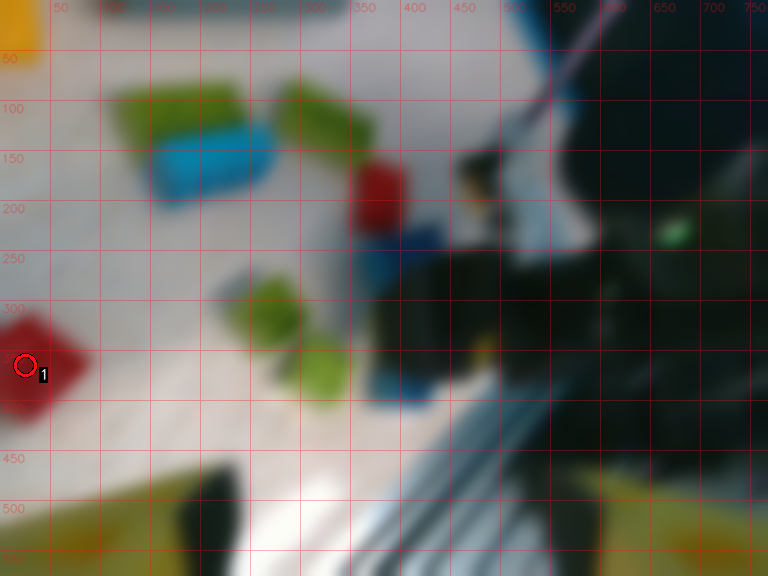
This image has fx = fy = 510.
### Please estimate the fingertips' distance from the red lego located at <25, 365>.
17.2 cm

